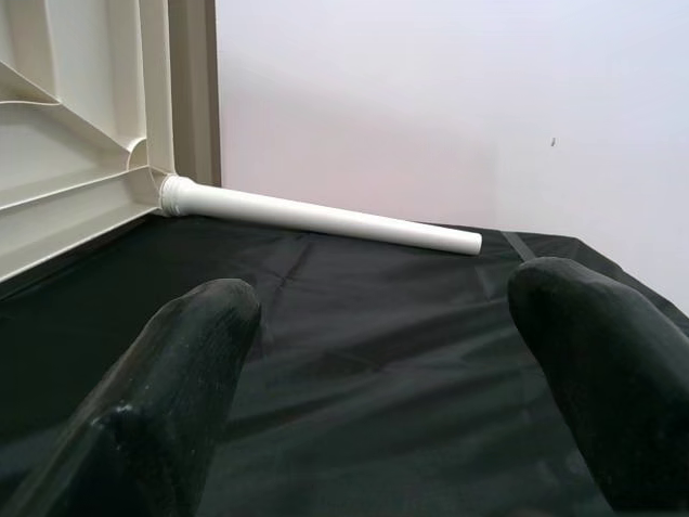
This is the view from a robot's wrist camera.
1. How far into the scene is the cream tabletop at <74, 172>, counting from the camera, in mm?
Approximately 419mm.
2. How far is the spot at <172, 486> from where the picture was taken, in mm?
Roughly 63mm from the viewpoint.
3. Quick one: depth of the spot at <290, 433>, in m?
I'd say 0.238m.
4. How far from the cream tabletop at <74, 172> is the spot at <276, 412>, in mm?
The distance is about 328mm.
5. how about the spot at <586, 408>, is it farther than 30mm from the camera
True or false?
true
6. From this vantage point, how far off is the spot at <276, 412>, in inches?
About 9.8in from the camera.
